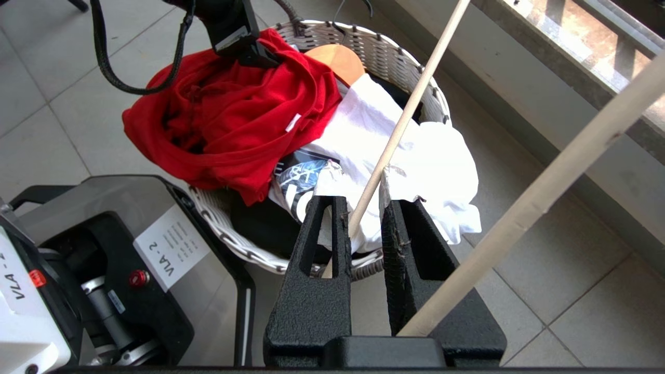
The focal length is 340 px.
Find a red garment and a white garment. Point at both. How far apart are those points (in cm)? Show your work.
Red garment: at (206, 126), depth ~ 37.7 cm
White garment: at (433, 157), depth ~ 37.3 cm
Gap across the image ~ 25.2 cm
Depth gap = 37.7 - 37.3 = 0.4 cm
Straight-line distance = sqrt(gap across the image**2 + depth gap**2) = sqrt(25.2**2 + 0.4**2) = 25.2 cm
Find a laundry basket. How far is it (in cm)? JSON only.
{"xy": [388, 61], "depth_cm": 48.2}
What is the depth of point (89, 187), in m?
0.58
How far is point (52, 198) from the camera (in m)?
0.59
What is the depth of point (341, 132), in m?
0.43
